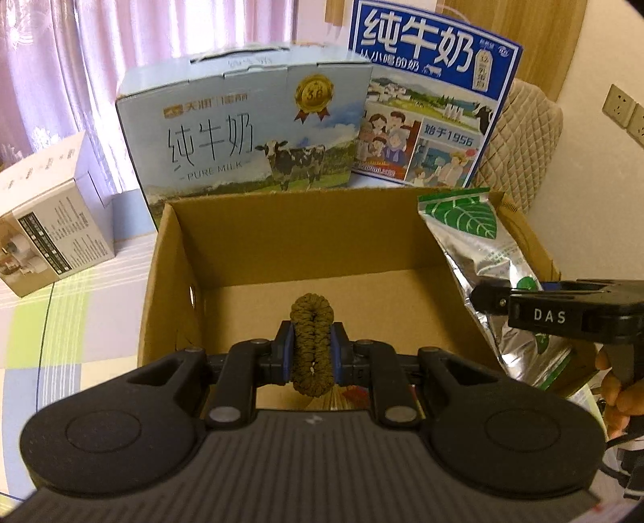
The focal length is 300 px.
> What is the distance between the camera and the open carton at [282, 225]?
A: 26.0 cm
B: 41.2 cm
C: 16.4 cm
A
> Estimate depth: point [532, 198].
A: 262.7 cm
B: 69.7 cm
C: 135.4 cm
B
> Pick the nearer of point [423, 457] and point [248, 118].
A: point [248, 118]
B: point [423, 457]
B
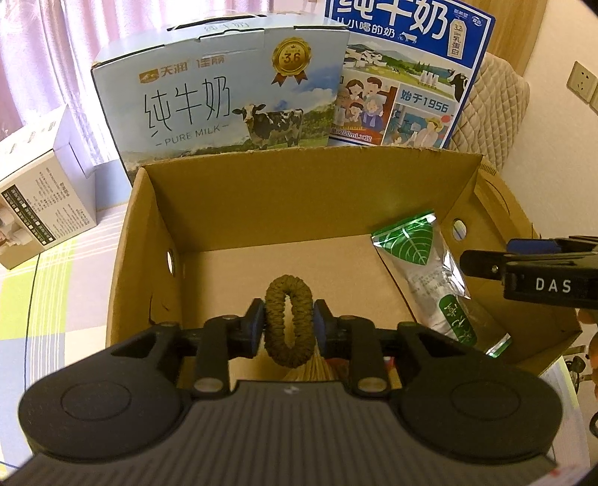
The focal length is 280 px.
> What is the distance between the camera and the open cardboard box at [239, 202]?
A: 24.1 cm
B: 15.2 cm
A
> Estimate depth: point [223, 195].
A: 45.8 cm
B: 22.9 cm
B
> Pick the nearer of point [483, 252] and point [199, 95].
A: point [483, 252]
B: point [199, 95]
A
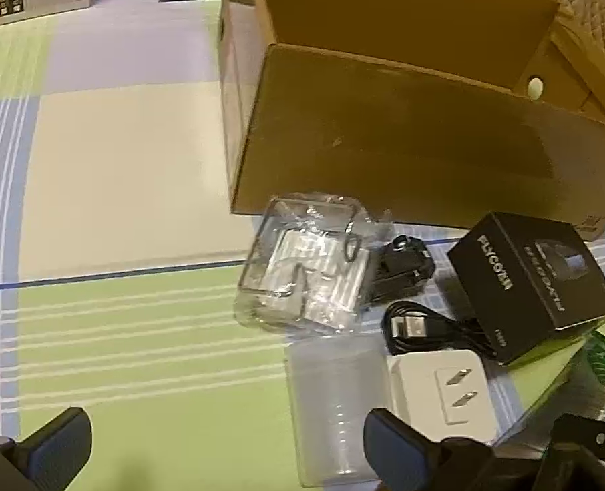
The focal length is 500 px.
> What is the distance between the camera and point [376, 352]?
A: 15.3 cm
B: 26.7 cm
B
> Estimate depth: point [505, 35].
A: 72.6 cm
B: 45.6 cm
B
